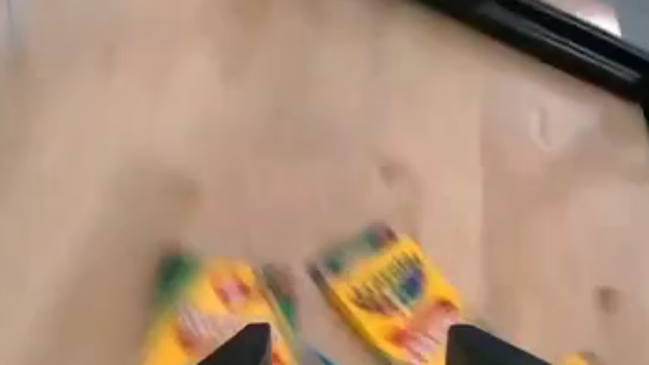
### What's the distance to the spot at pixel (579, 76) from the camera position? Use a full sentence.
Looking through the camera, the spot at pixel (579, 76) is about 0.597m away.

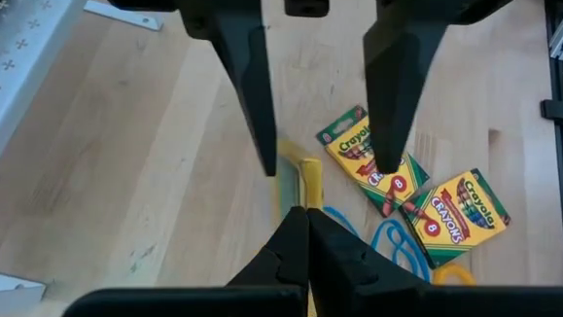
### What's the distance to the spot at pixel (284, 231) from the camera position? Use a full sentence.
Looking through the camera, the spot at pixel (284, 231) is about 0.084m away.

